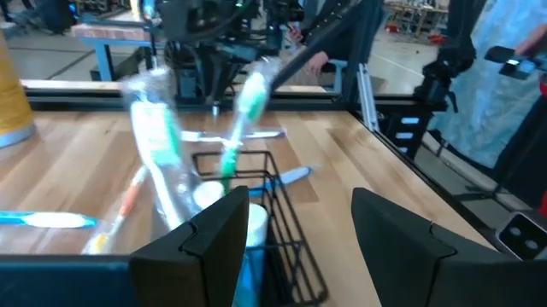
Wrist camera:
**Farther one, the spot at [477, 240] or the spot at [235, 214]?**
the spot at [477, 240]

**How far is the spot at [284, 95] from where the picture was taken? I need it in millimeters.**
approximately 664 mm

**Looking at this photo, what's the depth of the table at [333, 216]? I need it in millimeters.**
approximately 348 mm

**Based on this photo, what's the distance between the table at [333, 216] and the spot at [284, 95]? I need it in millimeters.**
approximately 388 mm

